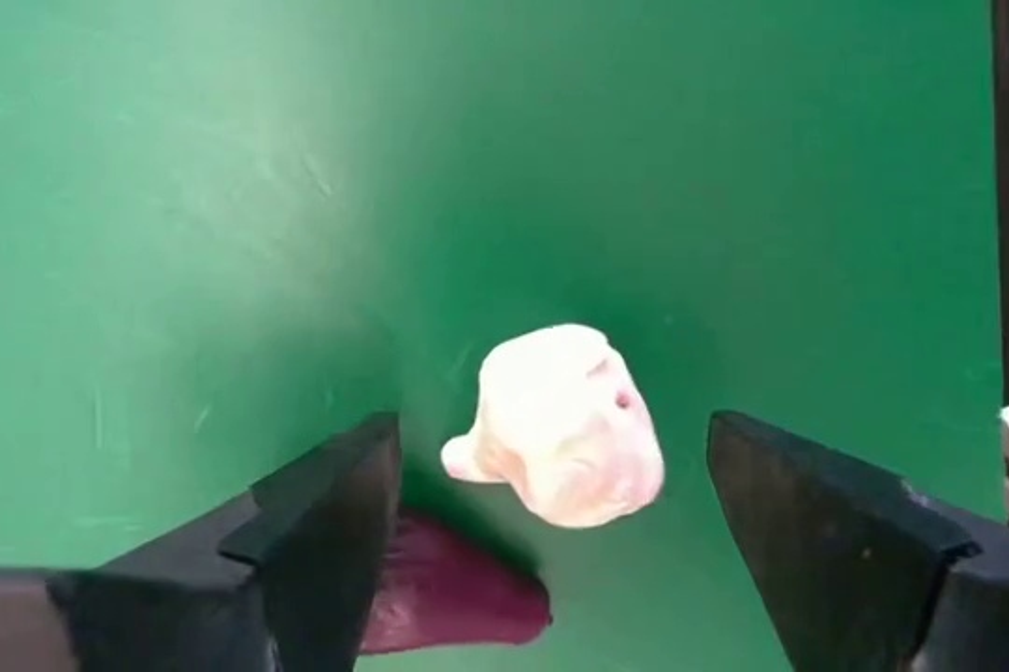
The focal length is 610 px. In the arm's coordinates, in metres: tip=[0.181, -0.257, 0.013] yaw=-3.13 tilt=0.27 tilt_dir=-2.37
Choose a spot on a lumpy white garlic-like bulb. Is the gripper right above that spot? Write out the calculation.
Lumpy white garlic-like bulb: pixel (561, 424)
Where the gripper would land: (554, 447)
Offset right in the picture ≈ -0.002 m
Offset up in the picture ≈ 0.007 m
Picture right, in the arm's axes = (cos(yaw), sin(yaw)) = (cos(-3.13), sin(-3.13)) = (-1.000, -0.012)
Picture up, in the arm's axes = (-sin(yaw), cos(yaw)) = (0.012, -1.000)
Move = offset right × picture right + offset up × picture up = -0.002 × (-1.000, -0.012) + 0.007 × (0.012, -1.000) = (0.002, -0.007) m
New position = tip + move = (0.181, -0.257) + (0.002, -0.007) = (0.183, -0.264) m
Distance to move = √(0.002² + (-0.007)²) = 0.007 m
Lined up (within 0.02 m)? 0.007 < 0.02, so yes
